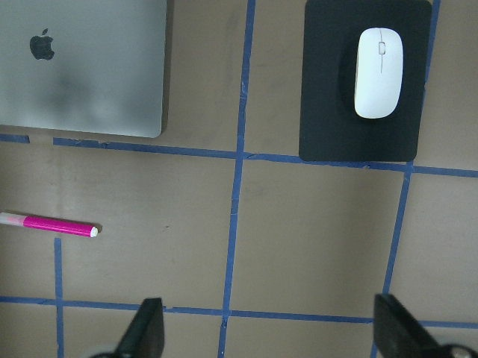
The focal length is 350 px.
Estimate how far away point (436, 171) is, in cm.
48.9
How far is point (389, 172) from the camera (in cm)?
48.8
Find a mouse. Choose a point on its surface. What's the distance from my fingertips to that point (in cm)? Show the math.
Where the fingertips would meet: at (266, 303), depth: about 16.0 cm
Mouse: at (379, 70), depth: about 42.6 cm
Ahead = object depth - fingertip depth = 42.6 - 16.0 = 26.6 cm
Right of the fingertips: about 15.8 cm
Down from the fingertips: about -19.1 cm
Straight-line distance = sqrt(ahead^2 + right^2 + down^2) = sqrt(26.6^2 + 15.8^2 + (-19.1)^2) = 36.4 cm
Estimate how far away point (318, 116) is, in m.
0.468
